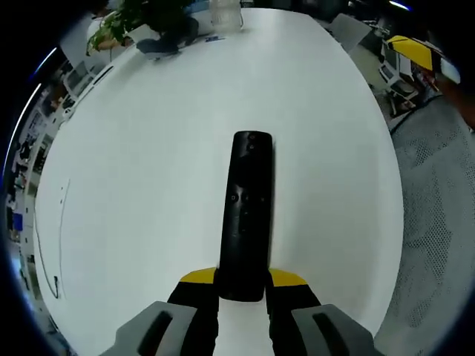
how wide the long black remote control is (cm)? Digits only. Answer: 3.8
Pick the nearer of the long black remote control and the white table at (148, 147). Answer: long black remote control
